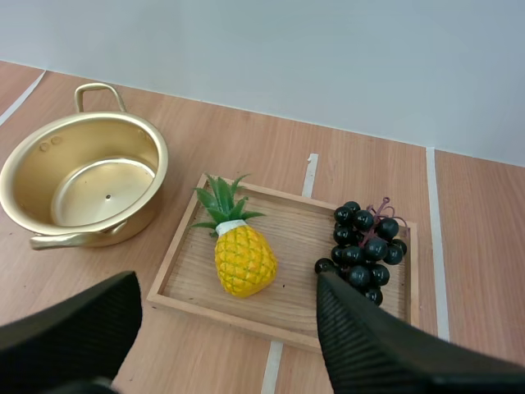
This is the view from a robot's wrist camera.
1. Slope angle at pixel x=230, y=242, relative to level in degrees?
26 degrees
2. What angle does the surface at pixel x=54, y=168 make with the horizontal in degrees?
83 degrees
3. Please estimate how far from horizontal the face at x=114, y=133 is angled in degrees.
88 degrees
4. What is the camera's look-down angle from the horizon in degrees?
57 degrees
